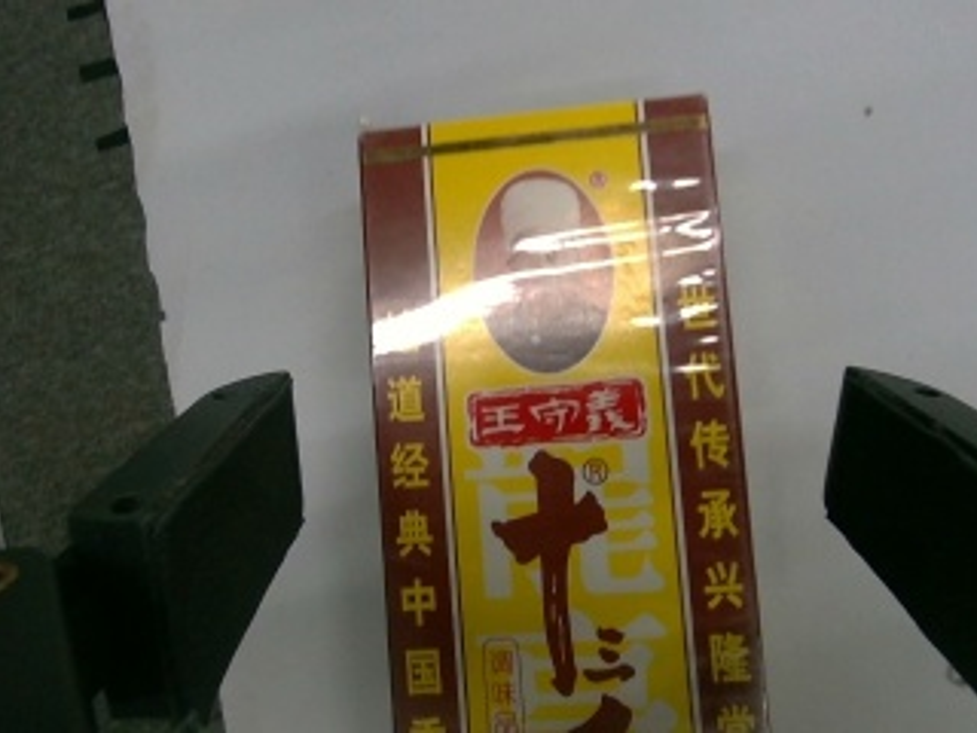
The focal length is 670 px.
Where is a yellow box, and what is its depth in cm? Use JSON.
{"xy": [557, 426], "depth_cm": 10.6}
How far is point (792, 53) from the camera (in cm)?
13.1
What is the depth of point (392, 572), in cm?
10.6
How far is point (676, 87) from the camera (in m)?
0.13
